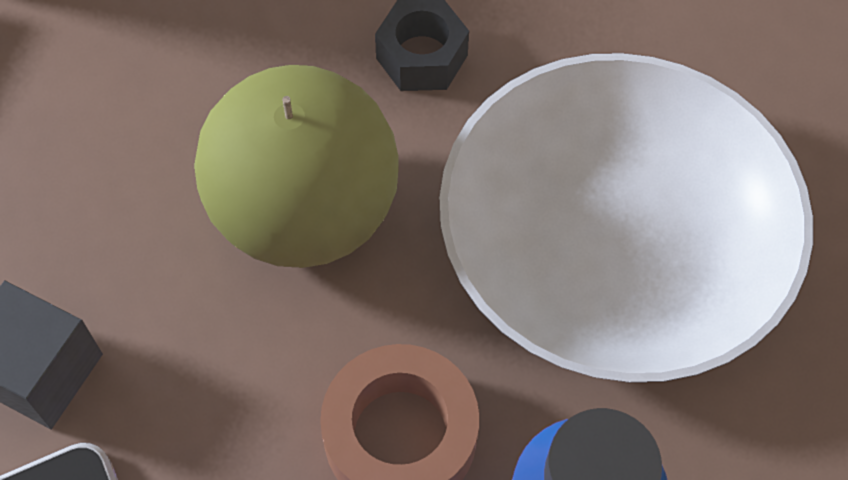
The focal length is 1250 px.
- I want to know how far the nut located at (422,24) is from the camera. No need to be exact.
- 500 mm
- Next, the distance between the cube located at (41,355) and pixel (825,365). No need to be exact.
- 271 mm
- Quick check: how far is the nut located at (422,24) from the bowl located at (626,217)? No need to be exact.
- 114 mm
- Quick one: depth of pixel (403,54)? No need to be exact.
- 482 mm
- How far away does the cube located at (41,355) sit from the point where this was shot? No need to be exact.
- 409 mm
- how far away is pixel (619,132) from the camera in this shot
No need to be exact.
- 478 mm
- Straight-line distance, pixel (484,409) to pixel (37,247)? No need to be exact.
- 176 mm
- Pixel (619,132) is how far from pixel (722,385)? No need to be exact.
- 105 mm
